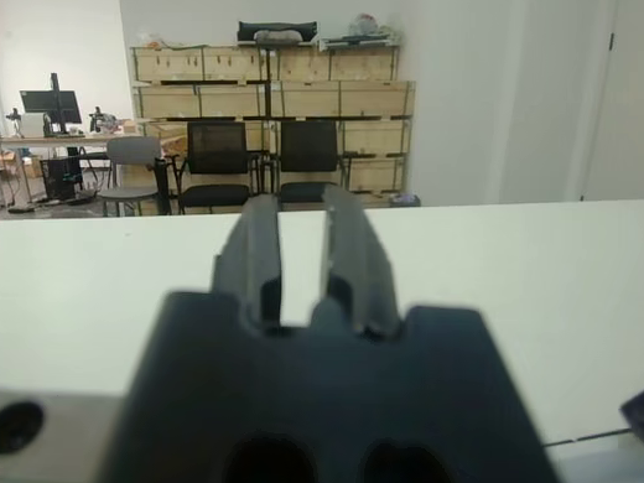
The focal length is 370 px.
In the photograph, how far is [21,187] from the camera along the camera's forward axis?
3.813m

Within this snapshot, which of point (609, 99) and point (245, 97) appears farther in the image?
point (245, 97)

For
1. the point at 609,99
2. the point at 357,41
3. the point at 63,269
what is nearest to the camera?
the point at 63,269

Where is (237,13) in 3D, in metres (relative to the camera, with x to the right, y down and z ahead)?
(-0.685, -1.849, 2.868)

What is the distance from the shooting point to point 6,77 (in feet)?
13.638

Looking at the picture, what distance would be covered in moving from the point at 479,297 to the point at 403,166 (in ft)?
9.430

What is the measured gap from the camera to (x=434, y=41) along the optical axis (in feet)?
8.274

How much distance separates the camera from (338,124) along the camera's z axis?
301.3cm

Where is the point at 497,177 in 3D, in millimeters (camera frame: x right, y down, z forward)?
(1180, -433, 2538)

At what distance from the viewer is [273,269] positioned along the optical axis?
79mm

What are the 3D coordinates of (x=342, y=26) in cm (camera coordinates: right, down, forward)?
(16.6, -176.1, 296.2)

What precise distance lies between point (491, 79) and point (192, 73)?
2239 millimetres

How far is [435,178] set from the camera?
2858 millimetres

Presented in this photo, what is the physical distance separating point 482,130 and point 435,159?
1.195 feet

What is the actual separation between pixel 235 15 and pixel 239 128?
3.229 ft

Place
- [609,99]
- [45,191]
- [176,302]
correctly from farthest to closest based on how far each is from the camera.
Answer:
[45,191] → [609,99] → [176,302]

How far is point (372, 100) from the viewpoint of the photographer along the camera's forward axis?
2929mm

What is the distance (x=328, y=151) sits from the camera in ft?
9.481

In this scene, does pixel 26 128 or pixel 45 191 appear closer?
pixel 26 128

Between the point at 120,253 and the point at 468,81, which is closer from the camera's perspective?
the point at 120,253

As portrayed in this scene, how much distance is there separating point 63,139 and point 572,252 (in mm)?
2708

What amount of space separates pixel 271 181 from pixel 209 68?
1.042m

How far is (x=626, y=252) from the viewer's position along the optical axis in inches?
18.96
